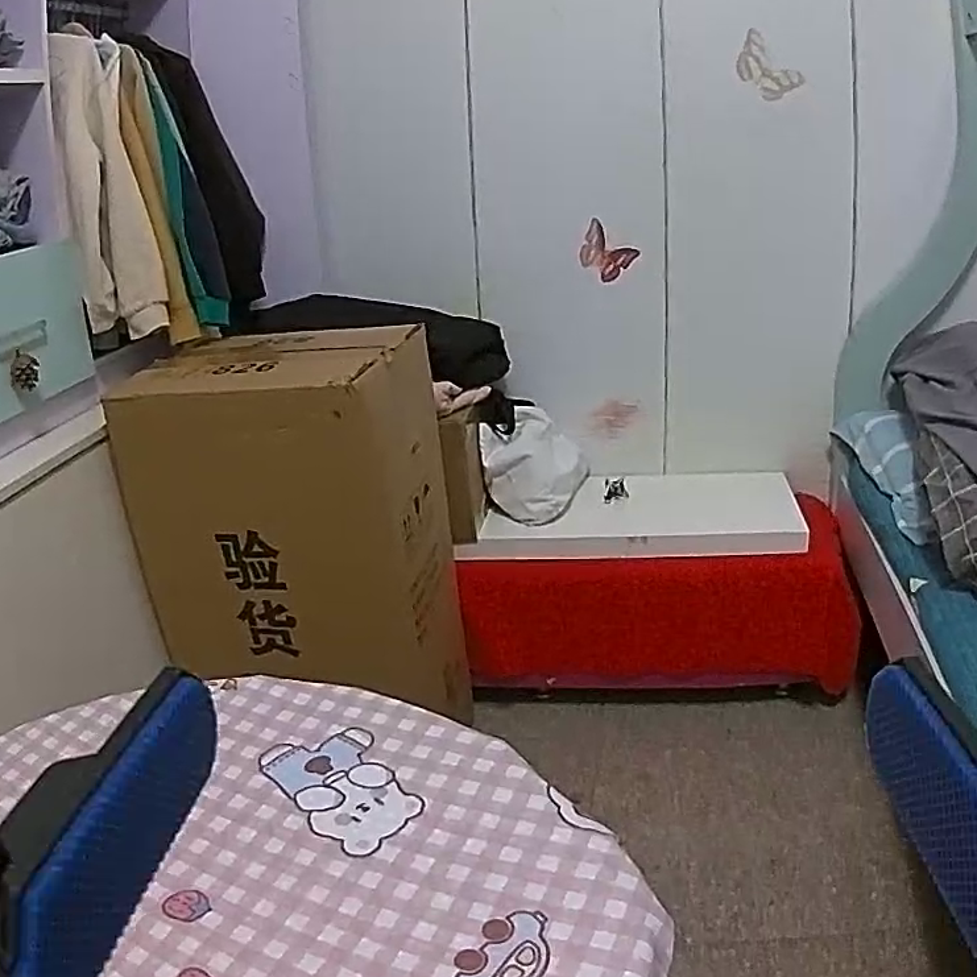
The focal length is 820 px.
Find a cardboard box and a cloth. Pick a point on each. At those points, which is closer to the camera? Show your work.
Cardboard box: at (459, 429), depth ≈ 151.8 cm
Cloth: at (115, 244), depth ≈ 119.7 cm
Depths: 119.7 < 151.8
Closer to the camera: cloth
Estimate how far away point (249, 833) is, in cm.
46.8
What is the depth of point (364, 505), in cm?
111.7
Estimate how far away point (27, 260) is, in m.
1.058
